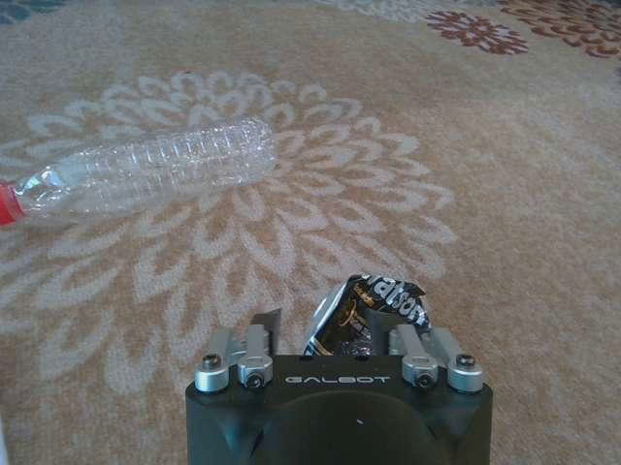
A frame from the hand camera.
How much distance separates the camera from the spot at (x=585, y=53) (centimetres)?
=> about 77.3 centimetres
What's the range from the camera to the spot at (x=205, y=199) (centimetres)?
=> about 36.2 centimetres
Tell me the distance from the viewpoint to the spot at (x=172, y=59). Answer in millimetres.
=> about 534 millimetres
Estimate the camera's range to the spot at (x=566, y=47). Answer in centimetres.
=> about 78.5 centimetres
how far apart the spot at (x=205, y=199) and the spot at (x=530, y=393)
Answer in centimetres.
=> about 31.1 centimetres
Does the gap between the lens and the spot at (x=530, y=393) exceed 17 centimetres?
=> yes
